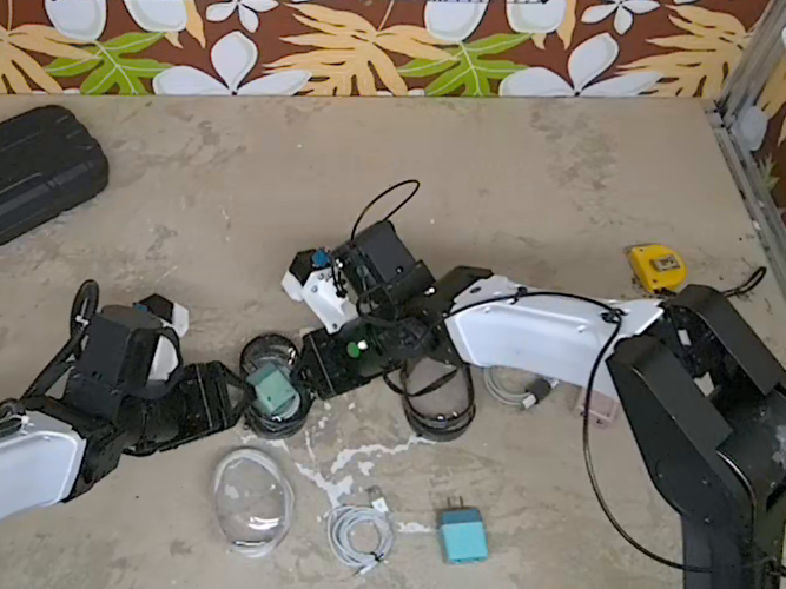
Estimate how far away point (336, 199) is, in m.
1.131
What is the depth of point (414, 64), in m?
1.232
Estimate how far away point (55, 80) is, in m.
1.244
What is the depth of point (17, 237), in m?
1.084
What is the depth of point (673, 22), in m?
1.173
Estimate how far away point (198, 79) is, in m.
1.244
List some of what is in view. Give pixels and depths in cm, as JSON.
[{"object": "teal charger plug", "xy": [463, 529], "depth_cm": 85.1}, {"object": "white usb cable", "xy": [339, 531], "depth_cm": 85.6}, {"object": "yellow tape measure", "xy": [661, 269], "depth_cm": 103.7}]
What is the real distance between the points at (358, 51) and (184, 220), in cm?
34.3
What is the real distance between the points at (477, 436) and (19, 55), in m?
0.786
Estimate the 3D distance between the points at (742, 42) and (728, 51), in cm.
2.0
